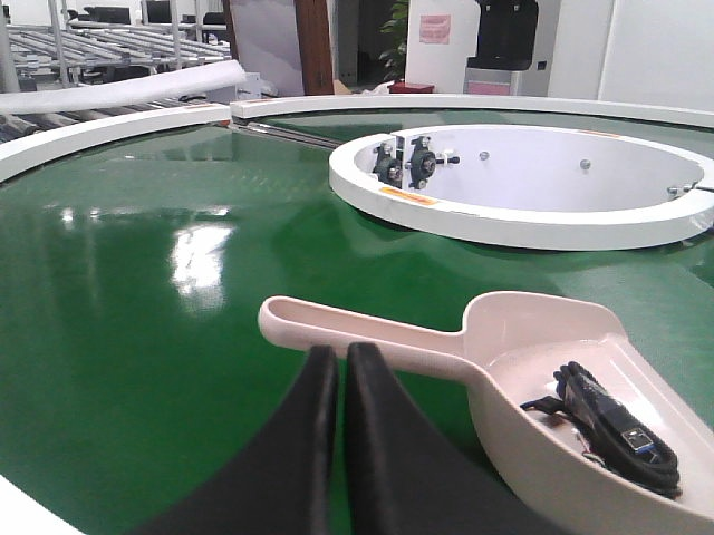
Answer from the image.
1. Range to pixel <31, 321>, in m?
Close to 0.461m.
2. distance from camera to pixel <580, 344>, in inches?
It's about 17.2in away.
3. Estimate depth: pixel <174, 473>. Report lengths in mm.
I'd estimate 312mm.
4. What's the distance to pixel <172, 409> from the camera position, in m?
Around 0.362m.
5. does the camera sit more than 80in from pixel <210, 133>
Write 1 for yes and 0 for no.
0
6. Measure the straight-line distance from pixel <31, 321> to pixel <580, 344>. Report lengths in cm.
Roughly 44.7cm in a straight line.
